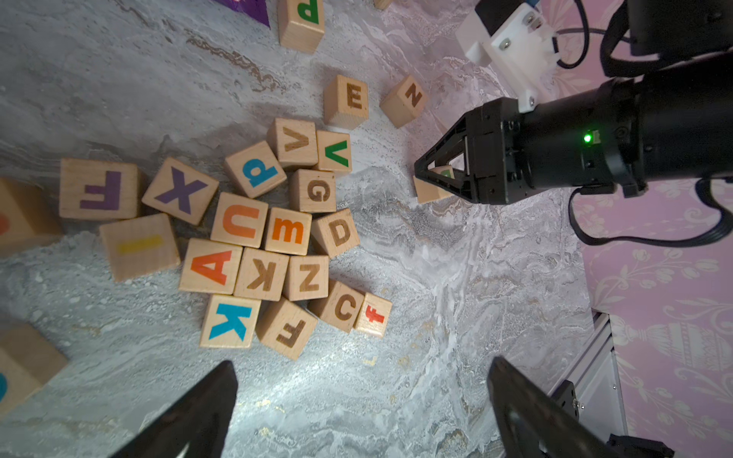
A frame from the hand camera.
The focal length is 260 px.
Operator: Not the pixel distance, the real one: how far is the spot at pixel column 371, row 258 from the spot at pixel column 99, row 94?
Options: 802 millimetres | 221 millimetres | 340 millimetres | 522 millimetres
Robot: 221 millimetres
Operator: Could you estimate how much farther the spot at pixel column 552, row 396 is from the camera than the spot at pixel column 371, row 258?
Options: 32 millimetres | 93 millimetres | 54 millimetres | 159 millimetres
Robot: 159 millimetres
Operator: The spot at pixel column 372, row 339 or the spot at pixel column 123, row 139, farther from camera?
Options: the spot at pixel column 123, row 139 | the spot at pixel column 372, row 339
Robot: the spot at pixel column 372, row 339
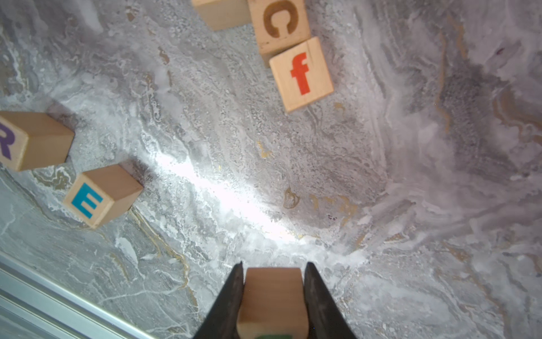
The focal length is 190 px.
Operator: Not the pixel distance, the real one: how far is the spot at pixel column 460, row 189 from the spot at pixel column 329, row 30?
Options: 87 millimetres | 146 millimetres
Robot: 146 millimetres
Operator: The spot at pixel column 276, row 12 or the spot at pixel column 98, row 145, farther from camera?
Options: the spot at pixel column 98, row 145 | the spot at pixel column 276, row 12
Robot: the spot at pixel column 98, row 145
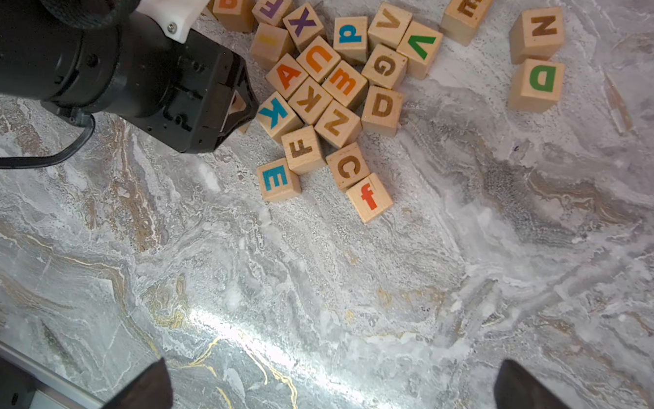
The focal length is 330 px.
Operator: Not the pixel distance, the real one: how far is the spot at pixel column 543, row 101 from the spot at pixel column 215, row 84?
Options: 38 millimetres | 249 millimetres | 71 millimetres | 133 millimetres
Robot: 249 millimetres
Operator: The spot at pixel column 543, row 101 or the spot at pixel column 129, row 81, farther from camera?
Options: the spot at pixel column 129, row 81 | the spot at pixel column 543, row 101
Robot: the spot at pixel column 543, row 101
